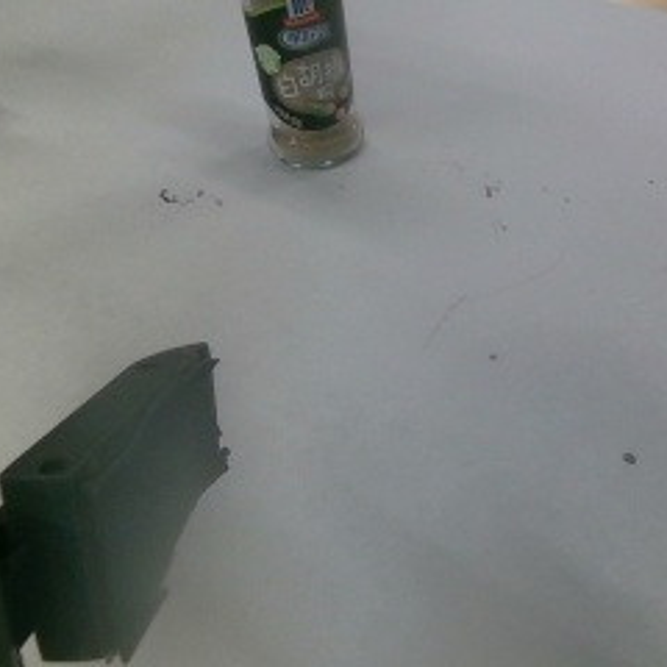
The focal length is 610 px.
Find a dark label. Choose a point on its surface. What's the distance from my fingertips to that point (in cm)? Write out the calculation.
Where the fingertips would meet: pixel (458, 368), depth ≈ 11.2 cm
Dark label: pixel (301, 70), depth ≈ 22.6 cm
Ahead = object depth - fingertip depth = 22.6 - 11.2 = 11.4 cm
Right of the fingertips ≈ -5.0 cm
Down from the fingertips ≈ -10.5 cm
Straight-line distance = √(ahead² + right² + down²) = √(11.4² + (-5.0)² + (-10.5)²) = 16.3 cm
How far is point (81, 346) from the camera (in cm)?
18.7
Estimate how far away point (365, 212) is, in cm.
23.0
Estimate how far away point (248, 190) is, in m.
0.246
